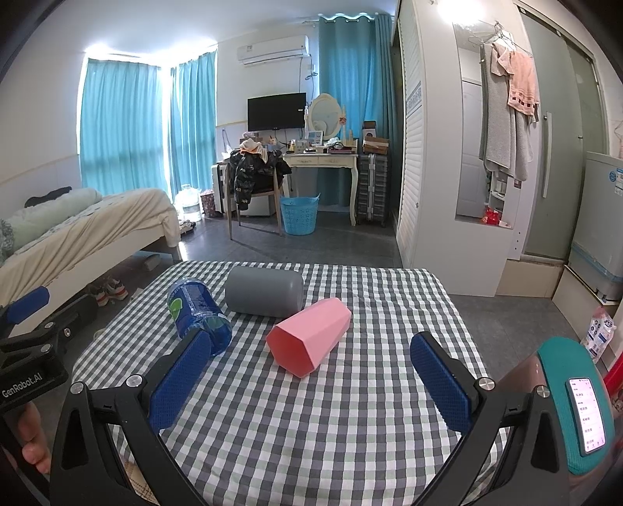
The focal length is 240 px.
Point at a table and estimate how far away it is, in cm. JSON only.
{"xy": [351, 409], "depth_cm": 20.7}
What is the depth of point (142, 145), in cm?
242.1
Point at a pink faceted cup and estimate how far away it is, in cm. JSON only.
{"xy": [310, 337], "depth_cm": 22.9}
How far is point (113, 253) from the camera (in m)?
1.064
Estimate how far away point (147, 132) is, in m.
2.431
